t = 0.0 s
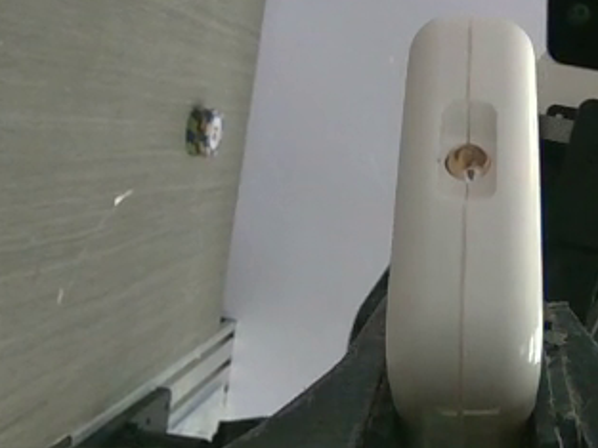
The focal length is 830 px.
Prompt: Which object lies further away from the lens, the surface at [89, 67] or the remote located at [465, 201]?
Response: The surface at [89, 67]

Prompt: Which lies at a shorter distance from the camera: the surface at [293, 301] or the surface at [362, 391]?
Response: The surface at [362, 391]

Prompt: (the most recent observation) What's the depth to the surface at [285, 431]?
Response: 8.5 cm

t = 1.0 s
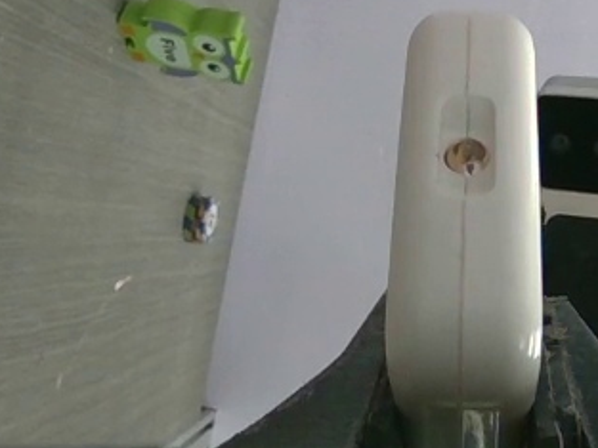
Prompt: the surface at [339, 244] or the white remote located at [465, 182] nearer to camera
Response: The white remote located at [465, 182]

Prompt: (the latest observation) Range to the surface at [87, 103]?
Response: 49.0 cm

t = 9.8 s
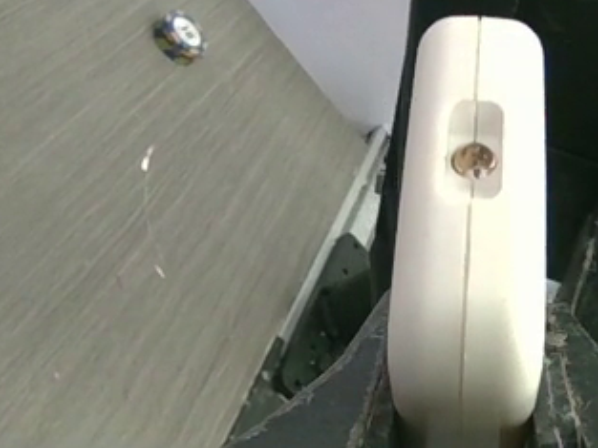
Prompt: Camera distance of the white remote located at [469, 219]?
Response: 9.1 cm

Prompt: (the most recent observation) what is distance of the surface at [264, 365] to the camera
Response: 60.4 cm

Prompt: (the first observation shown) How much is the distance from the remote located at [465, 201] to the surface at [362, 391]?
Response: 2.5 cm

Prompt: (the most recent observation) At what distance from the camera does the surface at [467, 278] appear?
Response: 8.8 cm

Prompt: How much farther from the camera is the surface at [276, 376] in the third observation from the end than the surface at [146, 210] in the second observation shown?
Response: 30.9 cm

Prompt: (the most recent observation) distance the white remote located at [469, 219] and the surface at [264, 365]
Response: 52.4 cm

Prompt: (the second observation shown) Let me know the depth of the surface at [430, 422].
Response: 9.6 cm

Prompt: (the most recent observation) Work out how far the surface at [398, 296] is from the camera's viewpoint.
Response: 9.2 cm

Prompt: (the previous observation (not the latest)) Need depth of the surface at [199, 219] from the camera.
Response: 71.0 cm

